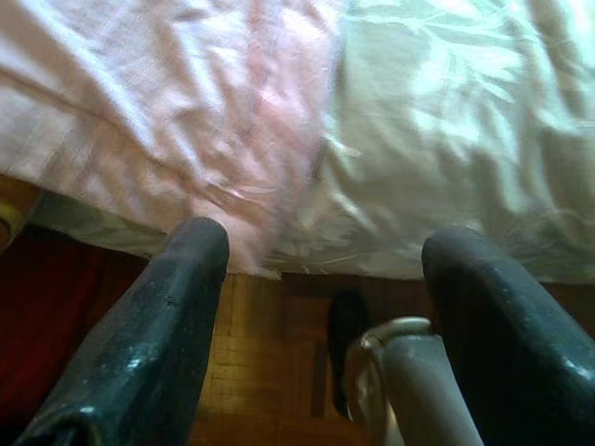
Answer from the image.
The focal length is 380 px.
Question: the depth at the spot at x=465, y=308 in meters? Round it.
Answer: 0.08 m.

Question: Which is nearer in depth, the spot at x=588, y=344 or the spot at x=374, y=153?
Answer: The spot at x=588, y=344.

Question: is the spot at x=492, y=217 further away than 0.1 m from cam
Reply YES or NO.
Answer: YES.

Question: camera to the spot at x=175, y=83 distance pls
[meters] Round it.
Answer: 0.23 m.

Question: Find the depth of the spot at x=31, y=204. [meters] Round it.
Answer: 0.26 m.

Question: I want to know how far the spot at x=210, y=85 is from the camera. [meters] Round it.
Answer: 0.24 m.

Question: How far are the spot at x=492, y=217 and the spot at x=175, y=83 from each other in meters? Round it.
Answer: 0.24 m.

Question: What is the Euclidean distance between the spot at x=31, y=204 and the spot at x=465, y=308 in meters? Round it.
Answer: 0.29 m.

